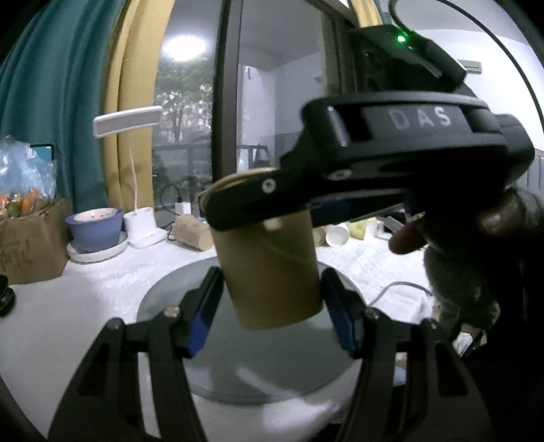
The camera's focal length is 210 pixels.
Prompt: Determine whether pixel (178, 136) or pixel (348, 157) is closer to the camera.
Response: pixel (348, 157)

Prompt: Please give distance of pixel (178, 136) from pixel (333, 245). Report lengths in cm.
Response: 61.4

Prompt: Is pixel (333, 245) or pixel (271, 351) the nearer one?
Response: pixel (271, 351)

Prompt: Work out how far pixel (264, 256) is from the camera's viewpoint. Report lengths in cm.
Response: 9.7

